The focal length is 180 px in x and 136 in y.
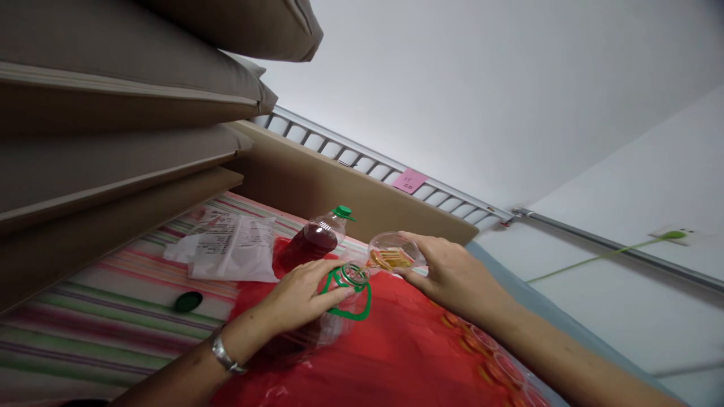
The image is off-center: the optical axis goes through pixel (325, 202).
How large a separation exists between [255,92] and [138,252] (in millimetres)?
542

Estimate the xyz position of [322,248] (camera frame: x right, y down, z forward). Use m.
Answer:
(-0.007, 0.169, 0.489)

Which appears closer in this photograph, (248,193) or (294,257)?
(294,257)

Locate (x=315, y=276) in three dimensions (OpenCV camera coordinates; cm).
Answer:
(-1.3, 12.8, 23.0)

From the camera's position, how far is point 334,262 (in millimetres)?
250

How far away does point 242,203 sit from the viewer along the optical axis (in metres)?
0.743

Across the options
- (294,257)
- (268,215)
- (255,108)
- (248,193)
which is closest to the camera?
(255,108)

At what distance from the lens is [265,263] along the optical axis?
449mm

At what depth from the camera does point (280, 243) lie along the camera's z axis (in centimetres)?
60.4

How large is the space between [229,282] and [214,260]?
7.4 centimetres

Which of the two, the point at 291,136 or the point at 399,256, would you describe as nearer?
the point at 399,256

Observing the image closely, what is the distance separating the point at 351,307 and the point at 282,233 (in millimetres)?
466

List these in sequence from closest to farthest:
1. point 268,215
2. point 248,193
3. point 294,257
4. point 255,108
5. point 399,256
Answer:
point 399,256 < point 255,108 < point 294,257 < point 268,215 < point 248,193

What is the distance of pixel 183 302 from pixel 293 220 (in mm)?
505

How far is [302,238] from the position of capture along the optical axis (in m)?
0.481

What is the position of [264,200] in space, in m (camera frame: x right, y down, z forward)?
(-0.293, -0.012, 0.856)

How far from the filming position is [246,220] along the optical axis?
546mm

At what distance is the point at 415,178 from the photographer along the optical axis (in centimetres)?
94.3

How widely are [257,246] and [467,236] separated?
1.112m

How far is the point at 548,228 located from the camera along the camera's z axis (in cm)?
102.3

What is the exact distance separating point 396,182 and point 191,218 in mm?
928

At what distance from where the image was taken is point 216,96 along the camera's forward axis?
28.5 centimetres

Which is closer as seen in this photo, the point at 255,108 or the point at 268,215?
the point at 255,108
